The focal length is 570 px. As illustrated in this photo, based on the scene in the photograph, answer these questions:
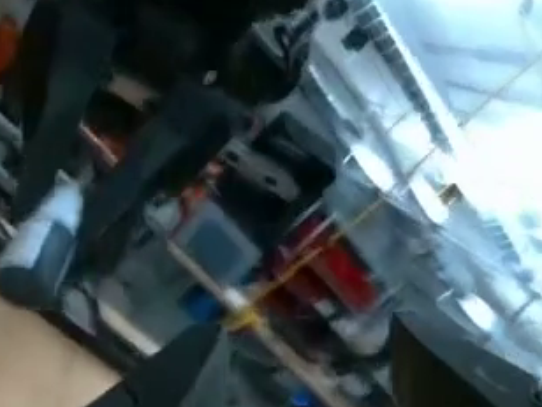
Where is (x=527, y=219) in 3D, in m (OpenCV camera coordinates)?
(2.109, 0.136, 4.751)

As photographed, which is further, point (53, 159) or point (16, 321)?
point (16, 321)

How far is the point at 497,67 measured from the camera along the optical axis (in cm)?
409.0

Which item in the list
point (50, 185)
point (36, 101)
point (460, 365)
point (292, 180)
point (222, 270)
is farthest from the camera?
point (222, 270)

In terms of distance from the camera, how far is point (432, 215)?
484.2 centimetres

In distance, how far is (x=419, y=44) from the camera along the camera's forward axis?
4414mm

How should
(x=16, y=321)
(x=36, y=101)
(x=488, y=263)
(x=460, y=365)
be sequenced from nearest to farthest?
(x=460, y=365), (x=36, y=101), (x=16, y=321), (x=488, y=263)

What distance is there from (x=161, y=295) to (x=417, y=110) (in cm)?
281.9

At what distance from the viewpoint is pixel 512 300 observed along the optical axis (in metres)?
4.884

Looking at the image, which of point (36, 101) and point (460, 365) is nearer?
point (460, 365)

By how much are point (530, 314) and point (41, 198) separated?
5.255 meters

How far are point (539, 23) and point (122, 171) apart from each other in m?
3.966

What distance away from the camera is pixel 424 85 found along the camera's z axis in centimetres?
448.2

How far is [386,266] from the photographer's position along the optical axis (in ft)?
15.855

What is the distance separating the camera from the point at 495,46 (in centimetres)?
394.6

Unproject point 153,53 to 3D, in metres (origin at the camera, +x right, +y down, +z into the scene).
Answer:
(-0.045, -0.057, 0.221)

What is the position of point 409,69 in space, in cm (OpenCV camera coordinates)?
(105.4, -101.7, 445.7)

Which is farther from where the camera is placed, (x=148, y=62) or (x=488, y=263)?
(x=488, y=263)

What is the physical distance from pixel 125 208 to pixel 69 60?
2.11 inches

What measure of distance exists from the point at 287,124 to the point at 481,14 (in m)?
4.007

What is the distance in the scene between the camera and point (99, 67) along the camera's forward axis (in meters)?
0.201

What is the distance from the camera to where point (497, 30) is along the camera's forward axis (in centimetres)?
383.3

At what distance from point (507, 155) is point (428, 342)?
15.950ft
